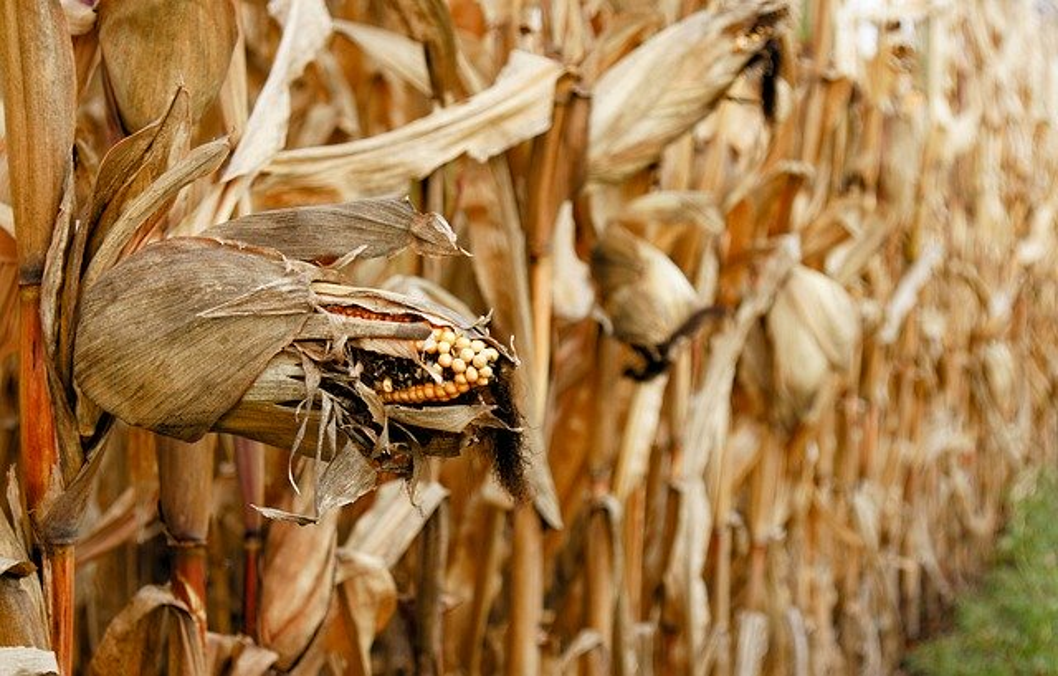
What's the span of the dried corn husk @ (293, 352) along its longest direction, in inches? Estimated 7 inches.
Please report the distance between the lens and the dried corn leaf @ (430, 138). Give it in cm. Estimated at 115 centimeters.
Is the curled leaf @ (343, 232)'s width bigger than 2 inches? No.
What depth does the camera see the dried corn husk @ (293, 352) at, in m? Maybe 0.82 meters.
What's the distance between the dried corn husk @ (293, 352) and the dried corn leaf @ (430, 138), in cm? Somewhere around 35 centimeters.
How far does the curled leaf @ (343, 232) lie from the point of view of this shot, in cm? Around 87 centimeters.
